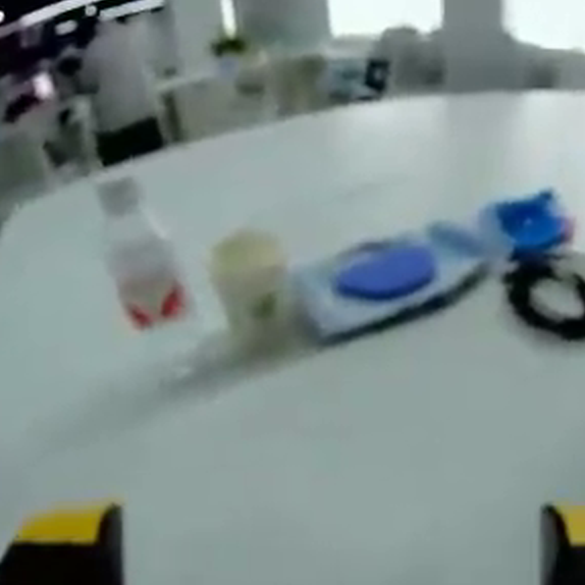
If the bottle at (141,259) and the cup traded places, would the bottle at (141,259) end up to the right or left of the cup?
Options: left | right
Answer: right
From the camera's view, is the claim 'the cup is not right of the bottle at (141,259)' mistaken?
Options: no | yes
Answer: yes
